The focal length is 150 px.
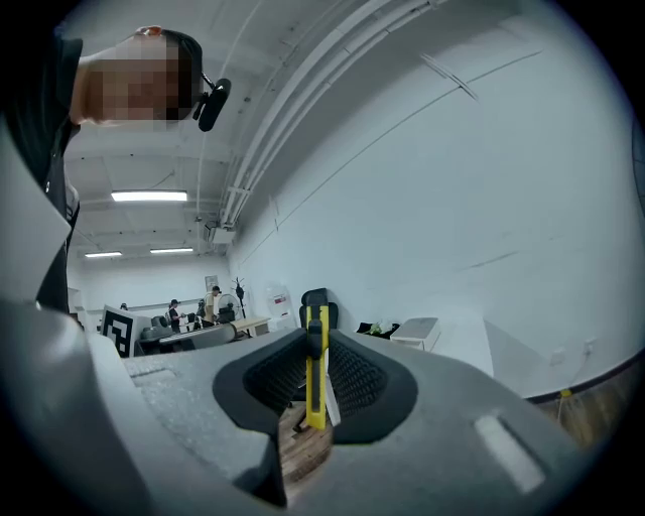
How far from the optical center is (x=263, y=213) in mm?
2453

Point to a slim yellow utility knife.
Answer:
(316, 375)

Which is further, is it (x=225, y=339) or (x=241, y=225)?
(x=241, y=225)

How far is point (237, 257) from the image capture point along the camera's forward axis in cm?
382.2

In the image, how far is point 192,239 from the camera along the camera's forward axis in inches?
134.46

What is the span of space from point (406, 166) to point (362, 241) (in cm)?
64.3

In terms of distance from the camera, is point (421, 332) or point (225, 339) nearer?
point (225, 339)

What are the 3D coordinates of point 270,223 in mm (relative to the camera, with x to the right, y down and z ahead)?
(-796, -516, 2280)

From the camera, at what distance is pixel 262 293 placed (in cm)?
271.8

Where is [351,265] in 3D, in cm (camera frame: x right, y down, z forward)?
(25.2, 7.9, 128.3)

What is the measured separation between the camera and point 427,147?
76.0cm

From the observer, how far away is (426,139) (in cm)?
75.0

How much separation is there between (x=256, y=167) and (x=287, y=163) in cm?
47.9

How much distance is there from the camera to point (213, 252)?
4.45 meters

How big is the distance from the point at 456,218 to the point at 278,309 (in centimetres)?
205.2

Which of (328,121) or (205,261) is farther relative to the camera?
(205,261)

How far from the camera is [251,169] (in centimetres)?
174.1

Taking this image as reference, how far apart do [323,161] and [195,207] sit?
2955 mm
